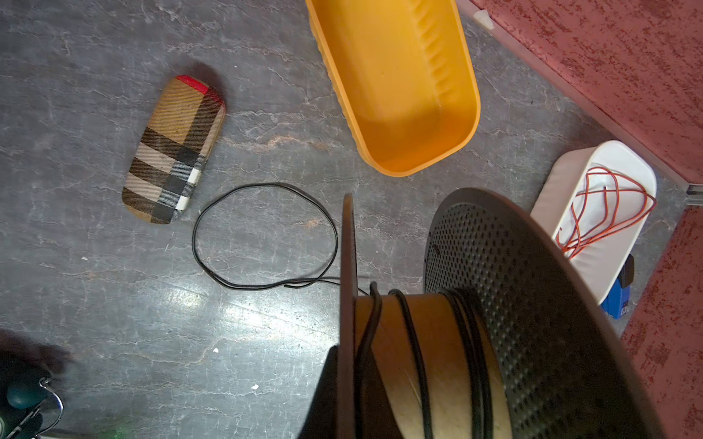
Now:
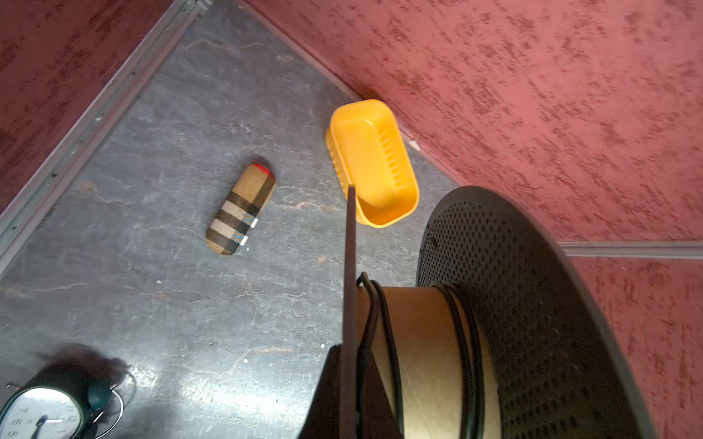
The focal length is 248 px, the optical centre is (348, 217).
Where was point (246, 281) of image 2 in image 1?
[203, 256]
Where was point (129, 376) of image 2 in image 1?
[73, 365]
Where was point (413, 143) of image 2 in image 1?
[482, 15]
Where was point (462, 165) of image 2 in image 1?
[576, 51]
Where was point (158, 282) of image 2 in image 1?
[84, 259]
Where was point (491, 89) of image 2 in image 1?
out of view
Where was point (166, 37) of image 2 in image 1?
out of view
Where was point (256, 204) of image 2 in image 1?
[191, 146]
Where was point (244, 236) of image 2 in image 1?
[180, 197]
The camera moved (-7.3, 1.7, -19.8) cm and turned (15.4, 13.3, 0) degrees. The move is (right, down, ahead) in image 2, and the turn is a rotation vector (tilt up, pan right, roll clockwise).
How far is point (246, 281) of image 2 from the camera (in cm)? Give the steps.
In image 1: (203, 256)
Lens distortion: small
Without the rotation = (203, 256) rotated by (-15.4, -13.3, 0) degrees = (91, 346)
Parallax in x = 91 - 246 = -155 px
Pixels from centre = 91 - 348 = -257 px
Depth = (focal length * move right - pixels from centre * move ahead) / parallax = (248 * (-7.3) - (-257) * (-19.8)) / (-155) = (-1810.4 - 5088.6) / (-155) = -6899 / (-155) = 44.5 cm
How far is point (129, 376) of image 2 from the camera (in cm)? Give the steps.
In image 1: (73, 365)
Lens distortion: small, but non-square pixels can throw off triangulation
Estimated depth: about 36.5 cm
